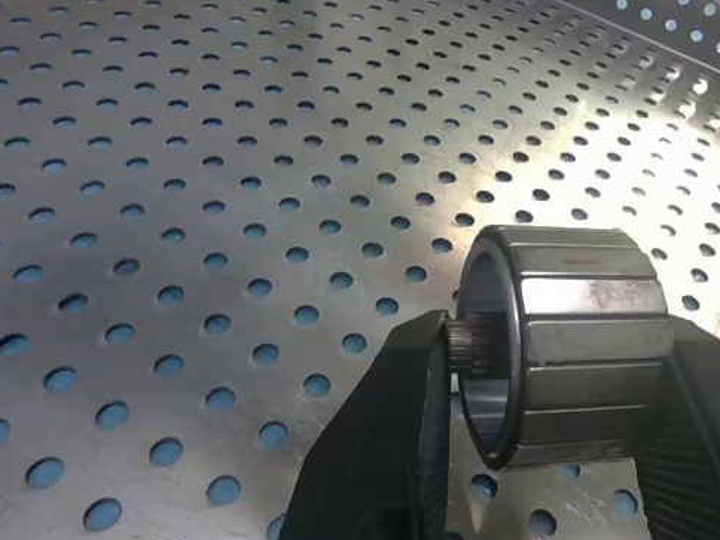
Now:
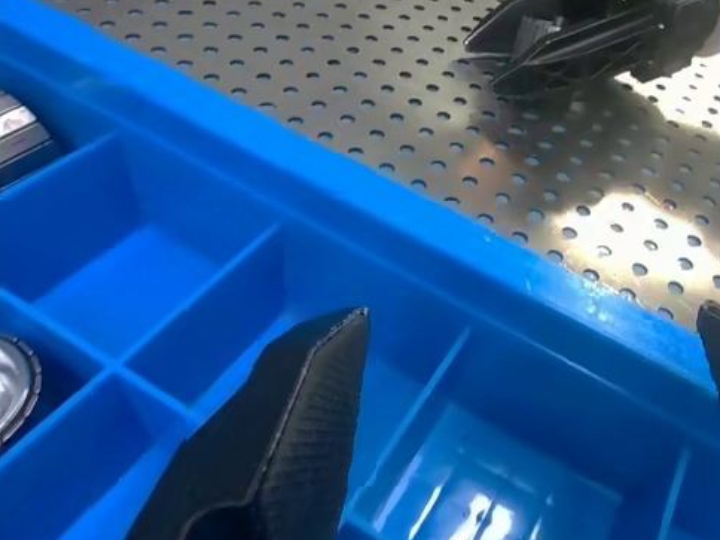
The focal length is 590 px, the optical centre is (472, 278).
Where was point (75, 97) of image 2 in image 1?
out of view
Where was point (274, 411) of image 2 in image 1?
on the gripper
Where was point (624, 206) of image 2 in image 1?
out of view
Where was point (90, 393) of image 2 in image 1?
out of view
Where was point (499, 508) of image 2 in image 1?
out of view
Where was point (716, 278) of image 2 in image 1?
out of view
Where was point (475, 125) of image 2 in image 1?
hidden
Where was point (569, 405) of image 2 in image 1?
out of view
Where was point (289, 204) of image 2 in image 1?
out of view
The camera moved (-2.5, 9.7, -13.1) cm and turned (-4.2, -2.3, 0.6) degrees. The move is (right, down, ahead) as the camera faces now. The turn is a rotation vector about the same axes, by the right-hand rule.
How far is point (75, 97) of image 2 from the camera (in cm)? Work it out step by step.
Same point in image 1: out of view, so can't triangulate
Estimated depth ~ 16.1 cm
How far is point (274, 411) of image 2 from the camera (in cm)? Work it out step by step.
Same point in image 1: it moves with the camera, so can't triangulate
Estimated depth ~ 6.8 cm
